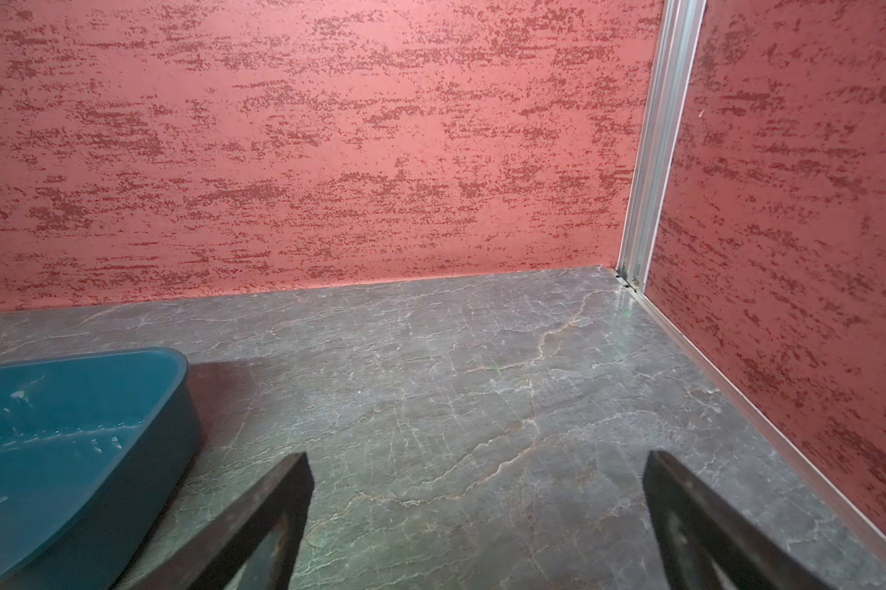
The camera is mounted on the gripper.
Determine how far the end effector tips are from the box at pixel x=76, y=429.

38.2 cm.

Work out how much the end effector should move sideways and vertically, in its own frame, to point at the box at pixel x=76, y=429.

33.0 cm to the left; 13.9 cm down.

